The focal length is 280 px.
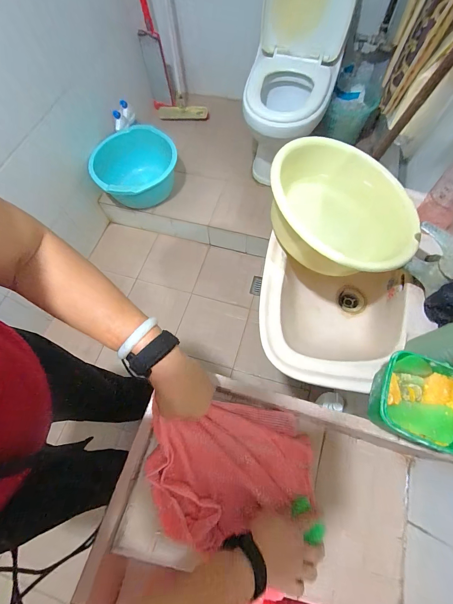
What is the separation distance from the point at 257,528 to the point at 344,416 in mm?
214

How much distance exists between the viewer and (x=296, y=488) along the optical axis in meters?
0.481

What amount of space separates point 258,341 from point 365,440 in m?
0.743

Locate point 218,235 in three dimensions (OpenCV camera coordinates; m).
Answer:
(-0.038, -0.337, 1.422)

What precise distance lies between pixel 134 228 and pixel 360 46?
1.441m

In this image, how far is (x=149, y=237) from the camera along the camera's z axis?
4.903 feet

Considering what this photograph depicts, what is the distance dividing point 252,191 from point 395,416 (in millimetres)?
1290

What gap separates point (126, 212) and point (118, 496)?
132.5cm

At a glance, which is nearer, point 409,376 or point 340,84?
point 409,376

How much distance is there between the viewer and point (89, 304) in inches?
12.72

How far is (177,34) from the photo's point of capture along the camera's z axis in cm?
158.0

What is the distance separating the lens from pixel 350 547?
1.629ft

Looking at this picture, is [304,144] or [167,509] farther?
[304,144]

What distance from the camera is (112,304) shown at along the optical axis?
1.100 feet

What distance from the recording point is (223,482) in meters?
0.444

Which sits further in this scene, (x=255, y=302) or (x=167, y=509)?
(x=255, y=302)

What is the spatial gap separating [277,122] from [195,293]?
0.808 m

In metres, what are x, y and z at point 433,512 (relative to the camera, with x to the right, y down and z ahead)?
(0.354, 0.360, 0.482)

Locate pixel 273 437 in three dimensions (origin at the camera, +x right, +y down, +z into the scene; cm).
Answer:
(8.4, 24.4, 50.6)

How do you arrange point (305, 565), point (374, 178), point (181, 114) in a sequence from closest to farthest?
point (305, 565)
point (374, 178)
point (181, 114)

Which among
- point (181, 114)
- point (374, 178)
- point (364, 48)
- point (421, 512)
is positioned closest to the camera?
point (421, 512)

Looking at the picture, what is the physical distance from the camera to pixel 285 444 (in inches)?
20.02

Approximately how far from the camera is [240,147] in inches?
60.76
